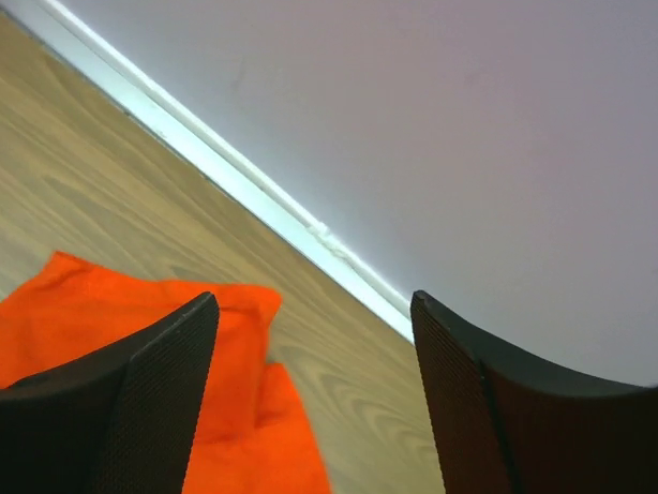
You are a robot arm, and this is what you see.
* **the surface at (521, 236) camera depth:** 9.2 inches
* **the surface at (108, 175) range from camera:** 11.3 inches
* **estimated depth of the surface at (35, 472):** 2.4 inches
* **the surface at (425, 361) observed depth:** 5.2 inches
